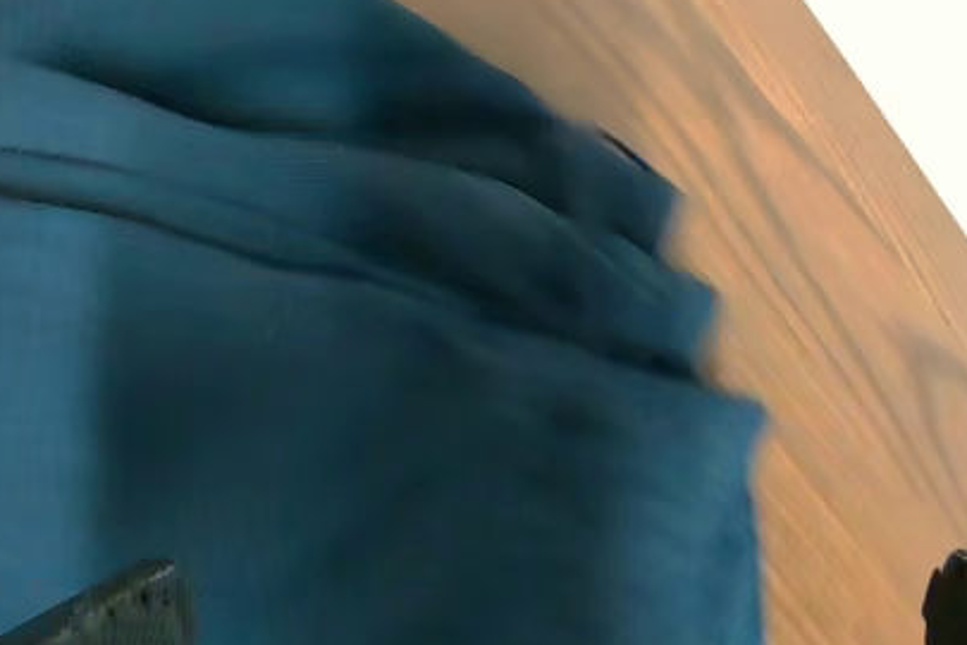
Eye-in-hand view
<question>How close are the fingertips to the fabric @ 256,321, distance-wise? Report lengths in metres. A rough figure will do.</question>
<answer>0.18</answer>
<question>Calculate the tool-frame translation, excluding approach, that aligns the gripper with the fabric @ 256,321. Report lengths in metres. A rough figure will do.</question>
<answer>left: 0.10, then down: 0.04</answer>
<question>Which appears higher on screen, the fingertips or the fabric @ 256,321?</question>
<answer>the fabric @ 256,321</answer>
